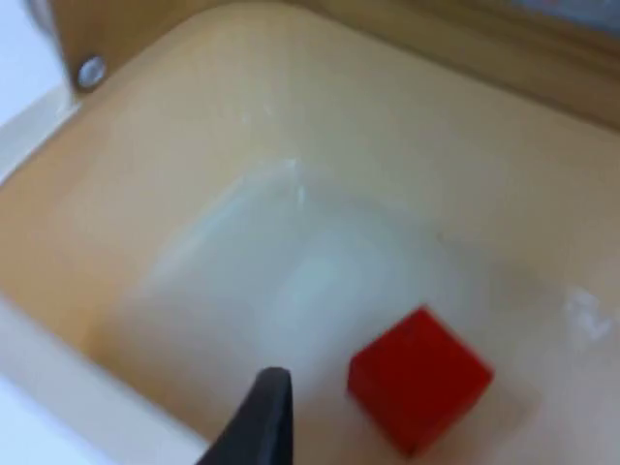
Distance of the metal hinge pin from the lens? [inches]
=> Approximately 10.6 inches.
Please work out how wide the metal hinge pin is. [inches]
=> Approximately 0.5 inches.
What would a ruler say the metal hinge pin is, lengthwise? [inches]
=> Approximately 0.7 inches.
What's the camera depth reading for the block? [inches]
=> Approximately 10.9 inches.
